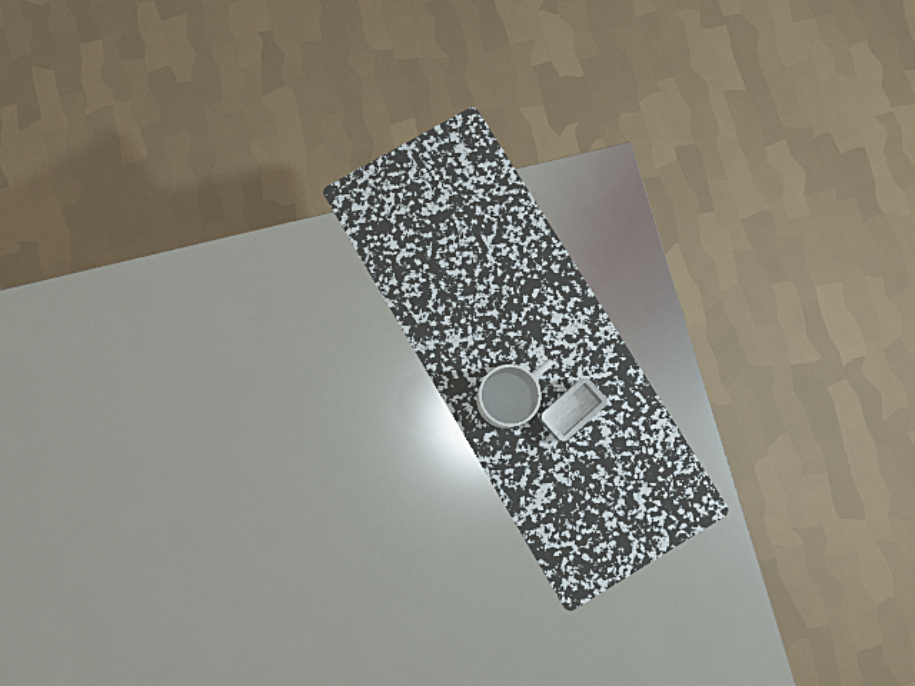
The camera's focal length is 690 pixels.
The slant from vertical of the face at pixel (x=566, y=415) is 90 degrees.
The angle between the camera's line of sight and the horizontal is 81 degrees.
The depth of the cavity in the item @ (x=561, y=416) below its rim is 0.022 meters.
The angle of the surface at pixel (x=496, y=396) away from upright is 90 degrees.
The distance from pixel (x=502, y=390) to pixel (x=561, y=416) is 0.086 meters.
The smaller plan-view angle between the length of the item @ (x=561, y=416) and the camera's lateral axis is 41 degrees.
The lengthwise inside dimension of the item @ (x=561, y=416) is 0.070 meters.
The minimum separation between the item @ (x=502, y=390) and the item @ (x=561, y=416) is 0.012 meters.
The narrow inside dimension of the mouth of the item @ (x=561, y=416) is 0.034 meters.
